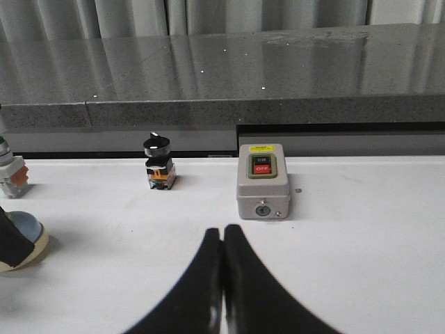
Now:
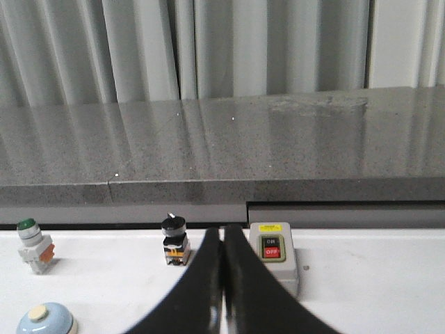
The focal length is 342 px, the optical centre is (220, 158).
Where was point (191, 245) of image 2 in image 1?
[177, 171]
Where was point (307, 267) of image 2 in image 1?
[300, 190]
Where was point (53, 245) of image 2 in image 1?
[26, 168]
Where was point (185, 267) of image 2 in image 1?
[169, 190]
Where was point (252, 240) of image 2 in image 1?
[241, 160]
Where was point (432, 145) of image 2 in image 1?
[438, 69]
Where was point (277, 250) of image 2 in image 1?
[268, 167]
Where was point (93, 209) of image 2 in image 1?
[71, 135]
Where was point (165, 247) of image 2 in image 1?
[147, 168]
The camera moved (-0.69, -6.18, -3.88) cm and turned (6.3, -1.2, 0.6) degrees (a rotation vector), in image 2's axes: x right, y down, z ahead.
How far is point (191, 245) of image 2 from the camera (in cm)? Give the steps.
In image 1: (177, 171)
Lens distortion: small
Without the rotation = (177, 171) rotated by (-6.3, 1.2, -0.6) degrees = (184, 209)
Parallax in y = 209 - 245 = -36 px
Pixels from centre = 209 - 158 = 51 px
Depth = (focal length · move down - pixels from centre · move ahead) / parallax = (342 · (-6.18) - 51 · (-3.88)) / (-36) = (-2113.56 - (-197.88)) / (-36) = -1915.68 / (-36) = 53.2 cm
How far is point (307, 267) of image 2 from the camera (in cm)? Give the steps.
In image 1: (300, 190)
Lens distortion: small
Without the rotation = (300, 190) rotated by (-6.3, 1.2, -0.6) degrees = (310, 228)
Parallax in y = 228 - 267 = -39 px
Pixels from centre = 228 - 158 = 70 px
Depth = (focal length · move down - pixels from centre · move ahead) / parallax = (342 · (-6.18) - 70 · (-3.88)) / (-39) = (-2113.56 - (-271.6)) / (-39) = -1841.96 / (-39) = 47.2 cm
